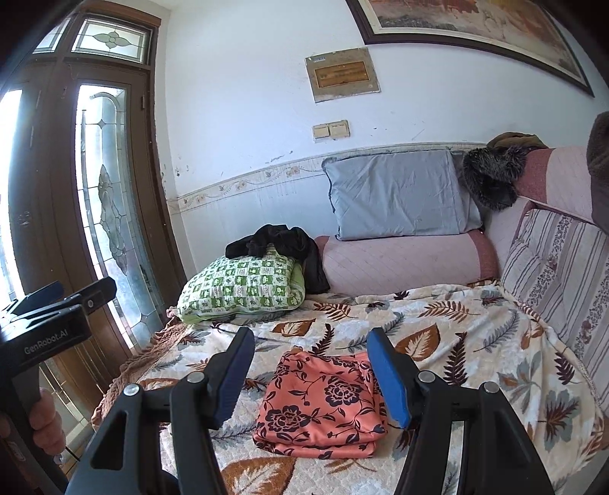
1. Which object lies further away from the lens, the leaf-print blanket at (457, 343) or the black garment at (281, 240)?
the black garment
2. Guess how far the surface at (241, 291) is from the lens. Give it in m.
approximately 0.790 m
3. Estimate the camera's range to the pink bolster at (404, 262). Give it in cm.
approximately 80.1 cm
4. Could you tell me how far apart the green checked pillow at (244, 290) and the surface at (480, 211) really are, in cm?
approximately 104.6 cm
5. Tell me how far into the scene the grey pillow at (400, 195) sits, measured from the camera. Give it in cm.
approximately 85.8 cm
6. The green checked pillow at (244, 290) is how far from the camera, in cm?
approximately 79.0 cm
